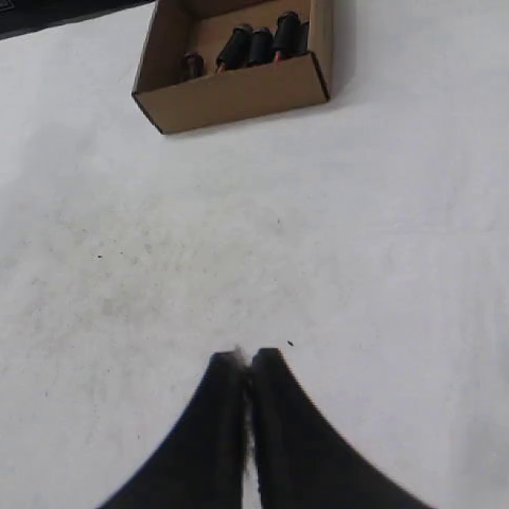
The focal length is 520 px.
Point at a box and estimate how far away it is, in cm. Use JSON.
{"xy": [185, 25], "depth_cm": 50.5}
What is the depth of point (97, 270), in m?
0.392
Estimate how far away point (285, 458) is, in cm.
7.6
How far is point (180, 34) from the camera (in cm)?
49.6
